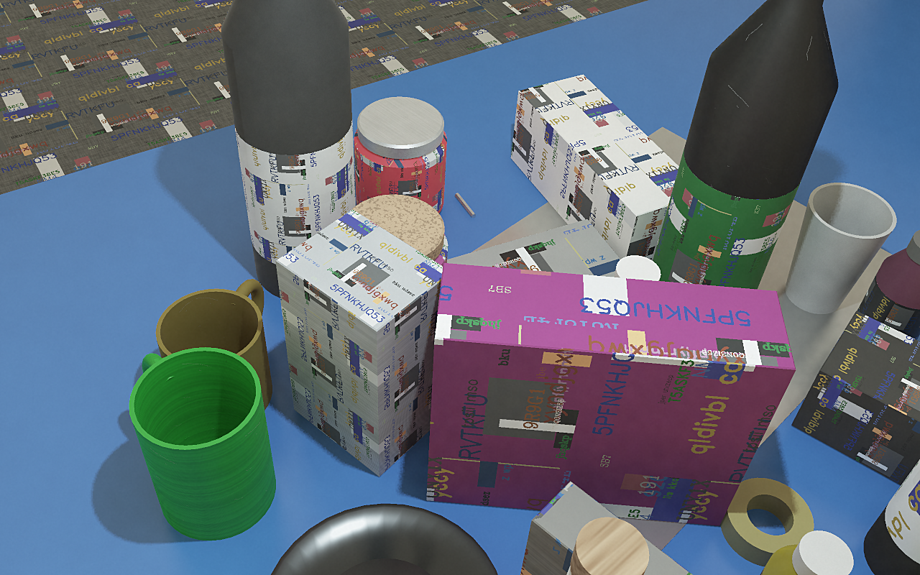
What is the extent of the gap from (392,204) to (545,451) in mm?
226

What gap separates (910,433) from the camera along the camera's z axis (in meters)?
0.649

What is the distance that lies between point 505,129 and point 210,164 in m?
0.303

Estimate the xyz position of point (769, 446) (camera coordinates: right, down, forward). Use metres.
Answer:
(0.235, 0.121, 0.701)

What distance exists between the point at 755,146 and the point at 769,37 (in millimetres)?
73

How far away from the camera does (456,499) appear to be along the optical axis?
648mm

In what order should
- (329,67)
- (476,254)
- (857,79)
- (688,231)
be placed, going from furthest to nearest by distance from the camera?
1. (857,79)
2. (476,254)
3. (688,231)
4. (329,67)

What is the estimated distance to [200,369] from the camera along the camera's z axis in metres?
0.612

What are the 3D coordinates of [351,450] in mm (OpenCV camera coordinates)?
(-78, 118, 670)

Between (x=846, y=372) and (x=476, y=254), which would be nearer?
(x=846, y=372)

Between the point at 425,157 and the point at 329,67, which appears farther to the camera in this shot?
the point at 425,157

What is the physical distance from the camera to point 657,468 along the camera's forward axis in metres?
0.604

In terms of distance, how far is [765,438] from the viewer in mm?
705

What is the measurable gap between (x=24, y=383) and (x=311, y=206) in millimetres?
258

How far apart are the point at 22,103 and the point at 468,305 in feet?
5.735

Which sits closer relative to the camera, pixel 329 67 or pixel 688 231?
pixel 329 67

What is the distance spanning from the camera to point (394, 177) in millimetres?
800

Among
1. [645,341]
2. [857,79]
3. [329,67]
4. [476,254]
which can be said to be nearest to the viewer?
[645,341]

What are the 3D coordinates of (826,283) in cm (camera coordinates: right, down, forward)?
(30.6, -0.3, 77.0)

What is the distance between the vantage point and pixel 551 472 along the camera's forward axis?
2.020ft

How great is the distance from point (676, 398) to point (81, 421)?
0.432 metres

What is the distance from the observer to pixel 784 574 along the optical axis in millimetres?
534

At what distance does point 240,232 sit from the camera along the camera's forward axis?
83.6 centimetres
